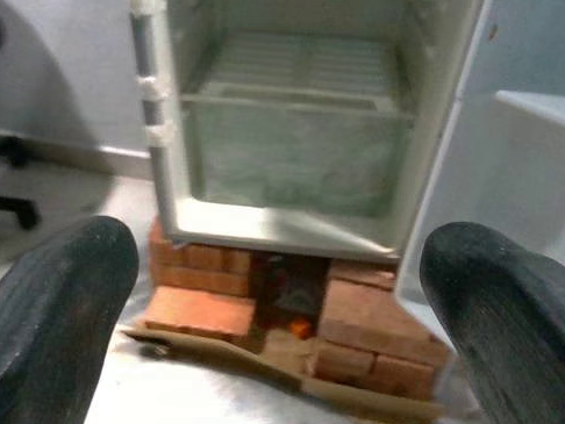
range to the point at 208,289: 95.6 cm
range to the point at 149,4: 59.2 cm
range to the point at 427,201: 58.1 cm
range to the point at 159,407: 83.7 cm
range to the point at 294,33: 93.2 cm
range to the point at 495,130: 50.1 cm
